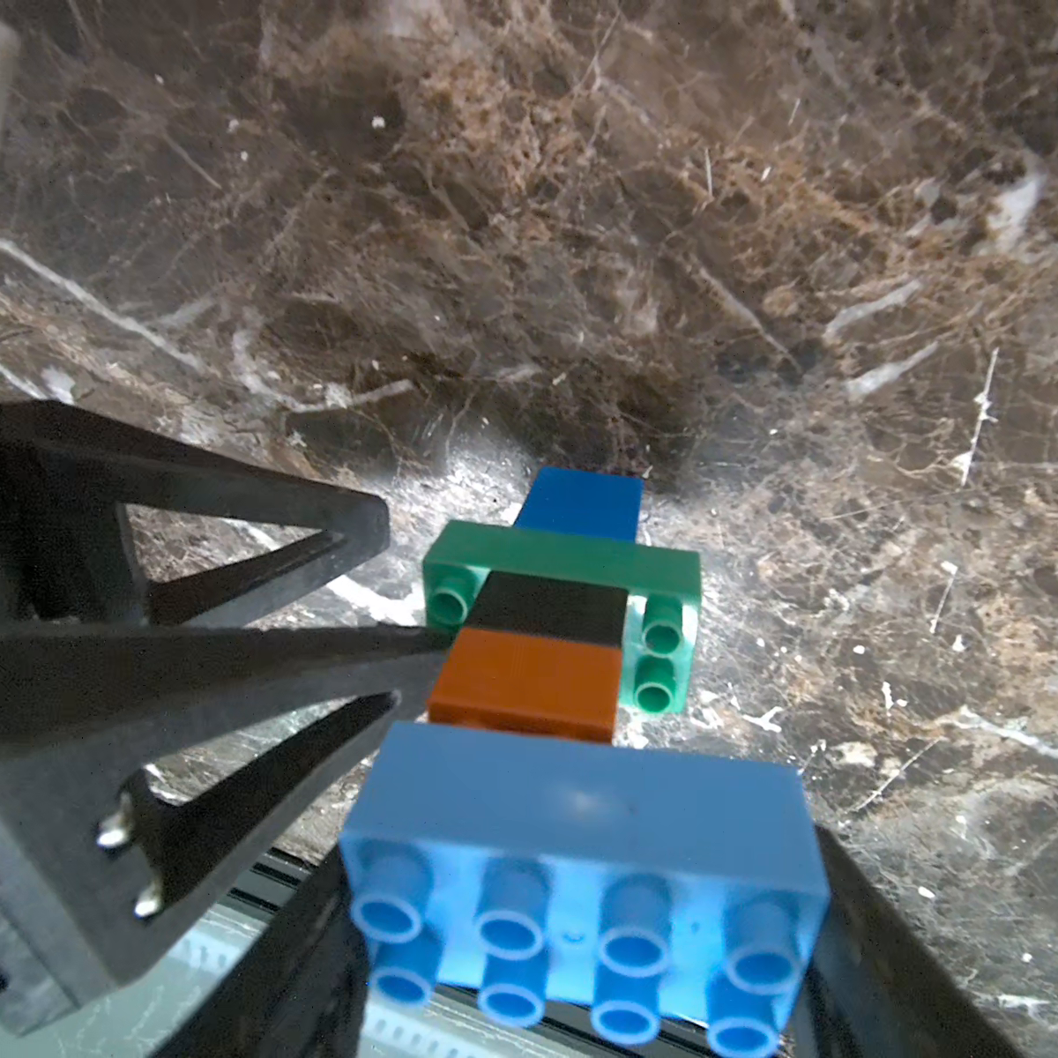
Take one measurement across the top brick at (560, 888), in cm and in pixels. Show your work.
Real size ≈ 6.2 cm
Opposite edges: (344, 864), (823, 919)
Apparent size = √((823 - 344)² + (919 - 864)²) = 482 px
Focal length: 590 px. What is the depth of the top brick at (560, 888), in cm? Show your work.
Distance = focal length · real size / apparent size = 590 · 6.2 / 482 = 7.6 cm
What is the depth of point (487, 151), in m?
0.149
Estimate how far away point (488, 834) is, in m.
0.079
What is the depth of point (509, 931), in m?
0.078
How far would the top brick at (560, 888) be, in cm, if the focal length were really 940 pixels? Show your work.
Distance = focal length · real size / apparent size = 940 · 6.2 / 482 = 12.1 cm
